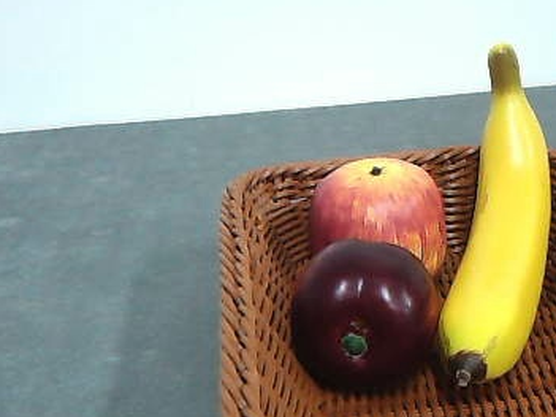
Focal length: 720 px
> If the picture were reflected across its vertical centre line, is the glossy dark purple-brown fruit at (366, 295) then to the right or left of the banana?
right
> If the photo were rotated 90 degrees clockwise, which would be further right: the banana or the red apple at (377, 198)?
the red apple
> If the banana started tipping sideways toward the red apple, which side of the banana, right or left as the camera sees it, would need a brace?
left
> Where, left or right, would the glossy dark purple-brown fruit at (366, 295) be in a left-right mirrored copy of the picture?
left
